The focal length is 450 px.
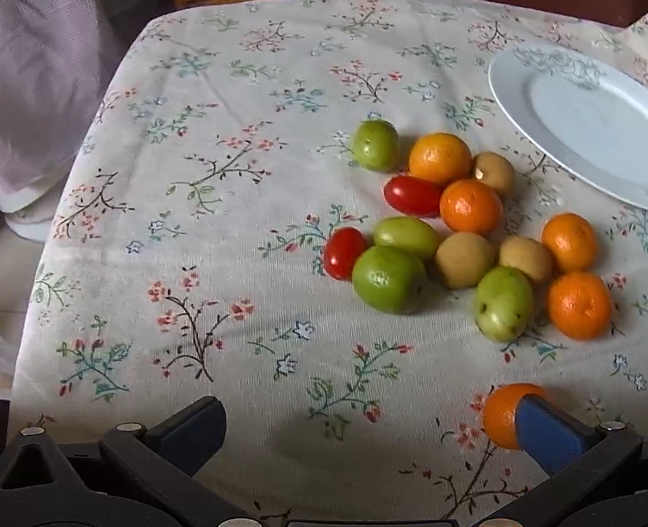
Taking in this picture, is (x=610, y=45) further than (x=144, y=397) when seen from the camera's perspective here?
Yes

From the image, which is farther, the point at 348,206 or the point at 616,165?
the point at 616,165

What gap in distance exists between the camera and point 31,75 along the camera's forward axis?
0.429m

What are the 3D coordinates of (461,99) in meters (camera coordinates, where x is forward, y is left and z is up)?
(0.302, -0.098, 0.122)

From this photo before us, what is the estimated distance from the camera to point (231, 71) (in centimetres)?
32.0

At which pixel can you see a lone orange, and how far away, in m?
(502,414), 0.152 m

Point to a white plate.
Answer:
(600,128)

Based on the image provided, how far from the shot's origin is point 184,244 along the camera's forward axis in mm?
221

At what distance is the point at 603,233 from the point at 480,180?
8.6 centimetres

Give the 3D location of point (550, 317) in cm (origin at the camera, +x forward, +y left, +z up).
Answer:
(18.8, -10.5, -2.4)

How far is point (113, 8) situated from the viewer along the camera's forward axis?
0.440 meters

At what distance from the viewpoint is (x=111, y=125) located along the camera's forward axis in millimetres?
281

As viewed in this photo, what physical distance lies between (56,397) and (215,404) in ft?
0.326

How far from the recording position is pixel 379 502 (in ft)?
0.499

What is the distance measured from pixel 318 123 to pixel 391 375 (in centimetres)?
17.2

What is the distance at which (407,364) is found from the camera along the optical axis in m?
0.186

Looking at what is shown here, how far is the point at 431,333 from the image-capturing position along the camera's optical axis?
195 millimetres

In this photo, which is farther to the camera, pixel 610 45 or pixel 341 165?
pixel 610 45

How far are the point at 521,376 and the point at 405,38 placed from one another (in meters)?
0.301
